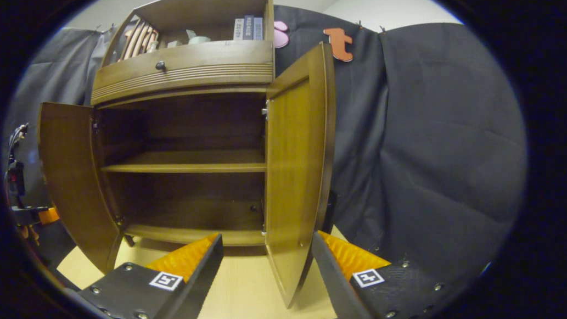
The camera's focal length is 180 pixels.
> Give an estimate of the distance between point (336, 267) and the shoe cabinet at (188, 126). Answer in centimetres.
67.6 cm
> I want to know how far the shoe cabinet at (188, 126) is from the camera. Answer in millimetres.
589 mm
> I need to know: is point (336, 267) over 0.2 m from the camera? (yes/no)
No
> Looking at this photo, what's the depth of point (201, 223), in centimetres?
51.0 cm
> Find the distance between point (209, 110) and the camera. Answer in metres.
0.594 m
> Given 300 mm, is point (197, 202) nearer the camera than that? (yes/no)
No
